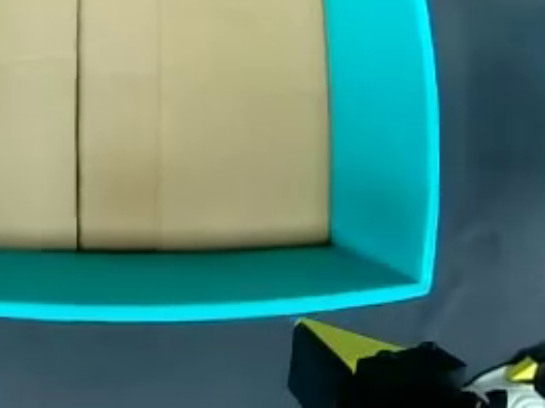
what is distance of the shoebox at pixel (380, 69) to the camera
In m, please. ~0.291m
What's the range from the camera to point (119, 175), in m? ~0.318m
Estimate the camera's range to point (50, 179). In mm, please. ~300mm
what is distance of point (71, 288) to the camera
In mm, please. ~221mm
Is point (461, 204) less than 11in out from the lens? no
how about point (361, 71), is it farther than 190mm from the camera yes
